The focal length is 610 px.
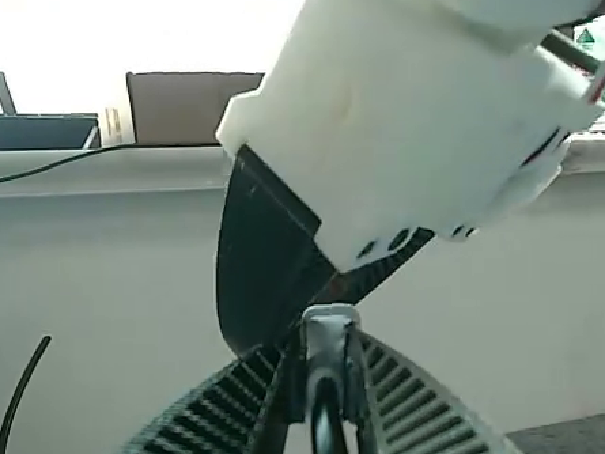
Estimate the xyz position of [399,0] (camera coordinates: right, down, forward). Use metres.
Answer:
(0.016, -0.037, 0.102)

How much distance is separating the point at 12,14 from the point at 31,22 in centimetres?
1.6

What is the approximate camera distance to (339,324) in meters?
0.134

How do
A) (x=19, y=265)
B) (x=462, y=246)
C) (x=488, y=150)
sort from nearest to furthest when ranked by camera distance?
(x=488, y=150) < (x=19, y=265) < (x=462, y=246)

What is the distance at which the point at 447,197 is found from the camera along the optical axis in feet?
0.405

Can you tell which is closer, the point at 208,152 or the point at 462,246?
the point at 208,152

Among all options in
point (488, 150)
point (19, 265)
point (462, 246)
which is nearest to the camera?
point (488, 150)

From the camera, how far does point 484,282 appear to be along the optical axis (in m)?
0.539

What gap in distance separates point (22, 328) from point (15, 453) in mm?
87

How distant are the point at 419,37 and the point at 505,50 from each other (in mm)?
16

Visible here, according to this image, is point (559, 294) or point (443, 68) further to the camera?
point (559, 294)

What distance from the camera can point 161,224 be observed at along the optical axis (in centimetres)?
45.7

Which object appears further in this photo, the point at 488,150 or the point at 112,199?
the point at 112,199

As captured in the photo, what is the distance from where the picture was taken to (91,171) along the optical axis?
41.4 cm

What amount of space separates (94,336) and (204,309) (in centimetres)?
7.9

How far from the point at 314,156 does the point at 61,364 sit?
1.245 ft

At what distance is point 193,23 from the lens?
61.3 centimetres

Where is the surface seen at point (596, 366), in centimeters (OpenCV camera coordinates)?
(28.3, 13.4, 57.6)

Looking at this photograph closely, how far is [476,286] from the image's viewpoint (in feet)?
1.761

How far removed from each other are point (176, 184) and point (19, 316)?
0.140m

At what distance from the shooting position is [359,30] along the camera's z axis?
107mm

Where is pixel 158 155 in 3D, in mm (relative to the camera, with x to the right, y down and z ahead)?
(-98, -49, 429)

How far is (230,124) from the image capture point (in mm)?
125
